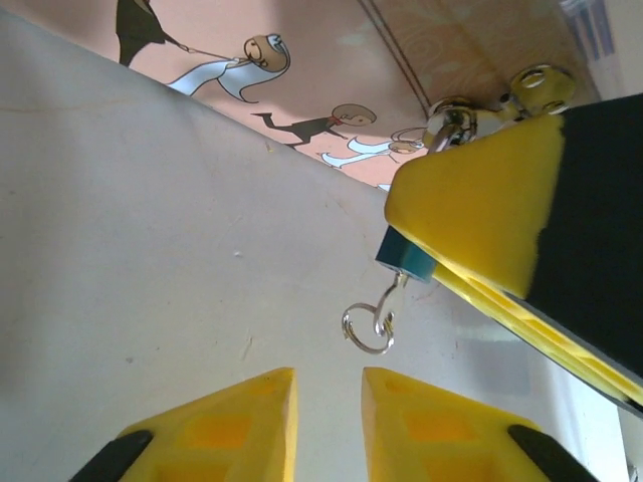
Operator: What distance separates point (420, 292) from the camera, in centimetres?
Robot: Its depth is about 19.1 cm.
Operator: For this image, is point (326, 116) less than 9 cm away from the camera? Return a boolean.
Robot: false
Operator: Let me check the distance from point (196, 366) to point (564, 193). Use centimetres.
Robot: About 9.2 cm, straight-line.
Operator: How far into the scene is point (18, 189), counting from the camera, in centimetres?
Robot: 8.0 cm.
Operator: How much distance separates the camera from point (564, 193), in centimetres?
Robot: About 6.6 cm.
